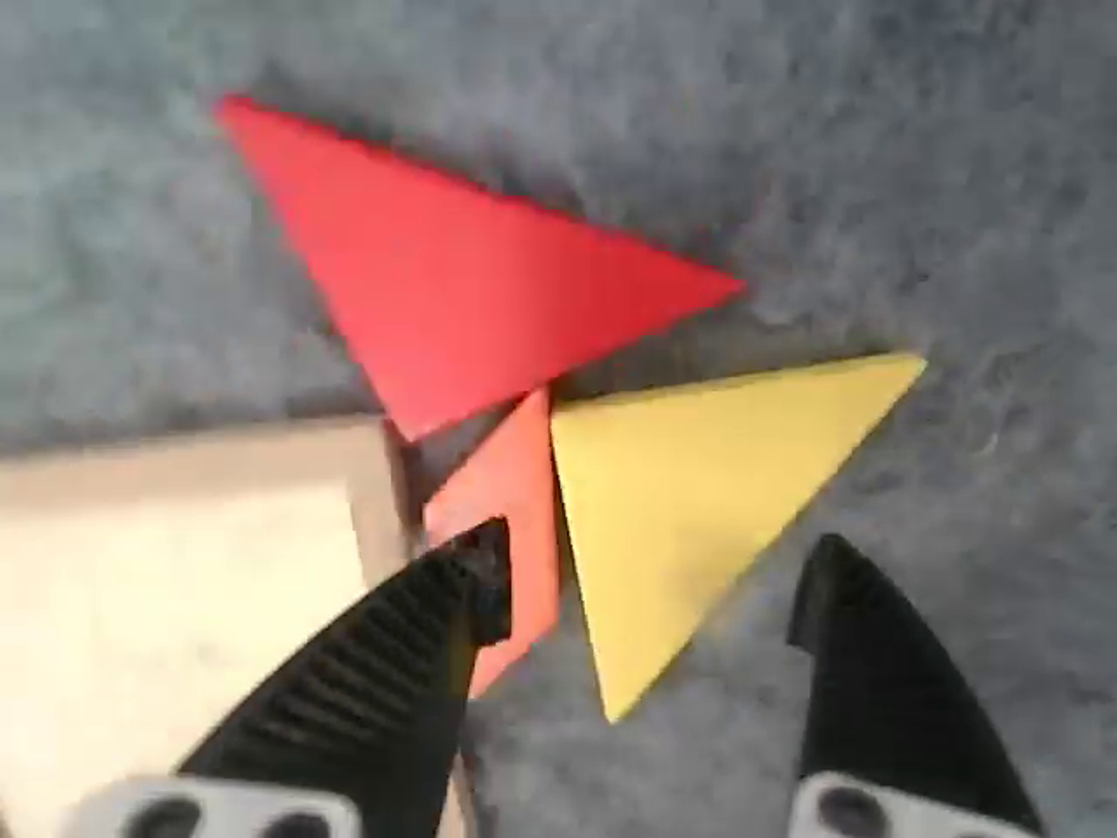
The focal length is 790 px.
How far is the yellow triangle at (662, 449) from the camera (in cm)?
14.9
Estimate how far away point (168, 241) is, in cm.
15.3
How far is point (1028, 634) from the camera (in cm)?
16.6
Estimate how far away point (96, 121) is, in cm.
14.7
